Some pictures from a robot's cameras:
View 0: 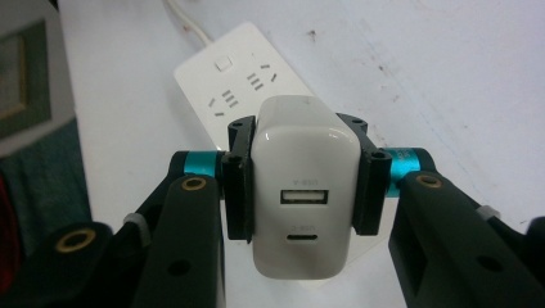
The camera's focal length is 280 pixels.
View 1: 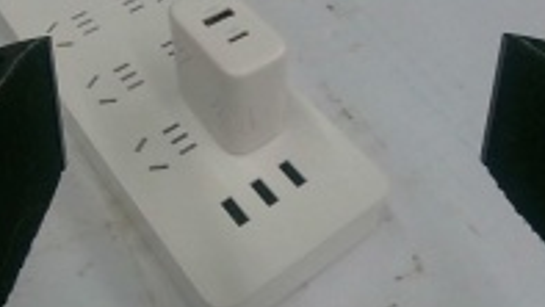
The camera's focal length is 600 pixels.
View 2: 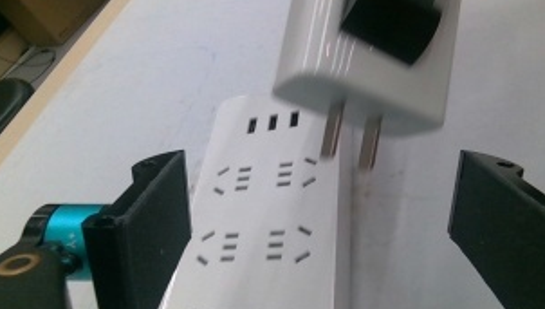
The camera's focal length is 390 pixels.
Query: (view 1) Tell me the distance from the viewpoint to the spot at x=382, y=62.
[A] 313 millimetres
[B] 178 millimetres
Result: [A]
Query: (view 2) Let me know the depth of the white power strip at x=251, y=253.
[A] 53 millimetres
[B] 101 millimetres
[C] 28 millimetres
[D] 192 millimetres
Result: [D]
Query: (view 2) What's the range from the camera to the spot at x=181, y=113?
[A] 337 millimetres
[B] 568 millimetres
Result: [A]
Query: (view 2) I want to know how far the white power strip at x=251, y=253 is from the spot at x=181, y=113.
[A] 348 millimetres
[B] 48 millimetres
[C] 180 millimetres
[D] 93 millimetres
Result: [C]
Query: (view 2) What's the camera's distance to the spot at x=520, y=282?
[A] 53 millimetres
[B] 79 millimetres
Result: [B]
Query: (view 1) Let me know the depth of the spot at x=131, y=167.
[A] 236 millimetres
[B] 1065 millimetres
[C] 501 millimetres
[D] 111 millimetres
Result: [A]
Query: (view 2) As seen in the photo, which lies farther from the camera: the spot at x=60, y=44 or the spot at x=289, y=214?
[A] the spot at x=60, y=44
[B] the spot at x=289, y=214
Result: [A]
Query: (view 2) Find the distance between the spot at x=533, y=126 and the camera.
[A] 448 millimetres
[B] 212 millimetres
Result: [B]
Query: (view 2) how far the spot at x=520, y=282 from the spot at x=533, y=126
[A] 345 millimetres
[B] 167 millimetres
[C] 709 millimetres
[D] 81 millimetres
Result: [B]
